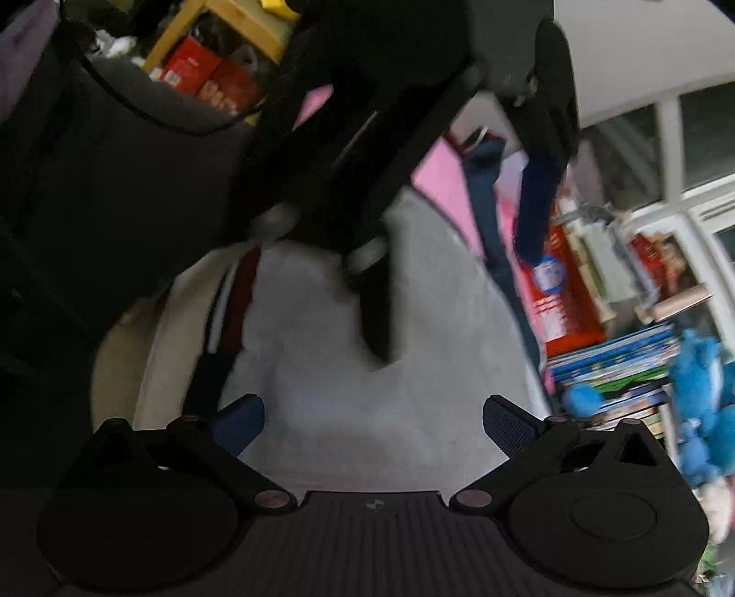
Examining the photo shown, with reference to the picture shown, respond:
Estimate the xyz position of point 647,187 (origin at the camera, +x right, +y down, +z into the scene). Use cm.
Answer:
(78.6, -37.5, 70.7)

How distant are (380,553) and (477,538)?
1.6cm

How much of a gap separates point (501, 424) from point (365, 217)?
0.085 metres

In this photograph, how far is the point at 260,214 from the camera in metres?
0.099

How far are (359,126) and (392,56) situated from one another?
2.7 centimetres

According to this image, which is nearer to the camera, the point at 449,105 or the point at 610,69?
the point at 449,105

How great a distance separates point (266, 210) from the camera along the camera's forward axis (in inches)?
3.86

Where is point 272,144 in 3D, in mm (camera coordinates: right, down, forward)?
(-32, -54, 94)

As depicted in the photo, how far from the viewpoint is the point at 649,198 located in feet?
2.401

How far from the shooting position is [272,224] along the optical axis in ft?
0.333

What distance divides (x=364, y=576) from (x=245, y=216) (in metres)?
0.100

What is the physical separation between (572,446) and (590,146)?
887 millimetres

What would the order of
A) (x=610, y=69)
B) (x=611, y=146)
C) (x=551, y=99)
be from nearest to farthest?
1. (x=551, y=99)
2. (x=610, y=69)
3. (x=611, y=146)

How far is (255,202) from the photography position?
99 mm

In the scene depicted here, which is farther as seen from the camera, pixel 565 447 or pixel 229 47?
pixel 229 47

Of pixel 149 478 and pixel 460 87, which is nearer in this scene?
pixel 149 478

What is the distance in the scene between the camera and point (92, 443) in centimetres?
5.9

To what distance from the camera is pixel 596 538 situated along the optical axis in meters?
0.039

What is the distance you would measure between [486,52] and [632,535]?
0.158m

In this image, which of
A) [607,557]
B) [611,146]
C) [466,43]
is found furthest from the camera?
[611,146]

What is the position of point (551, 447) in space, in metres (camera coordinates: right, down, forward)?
(0.043, 0.032, 0.072)

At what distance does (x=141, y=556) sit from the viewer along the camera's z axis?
0.111 feet

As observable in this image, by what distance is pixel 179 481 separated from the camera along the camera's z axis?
0.182 feet
